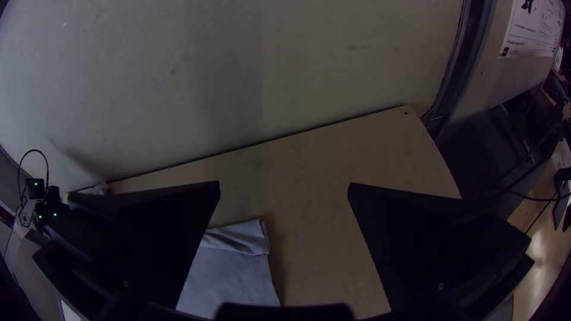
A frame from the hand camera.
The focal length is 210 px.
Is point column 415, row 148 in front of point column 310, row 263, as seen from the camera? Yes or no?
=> No.
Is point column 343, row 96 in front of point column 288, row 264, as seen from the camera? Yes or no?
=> No.
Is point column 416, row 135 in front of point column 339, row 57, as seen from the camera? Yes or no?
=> No.
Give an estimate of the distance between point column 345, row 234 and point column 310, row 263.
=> Approx. 64 mm.
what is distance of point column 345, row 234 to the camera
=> Approx. 254 mm.
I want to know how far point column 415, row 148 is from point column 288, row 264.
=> Approx. 277 mm.
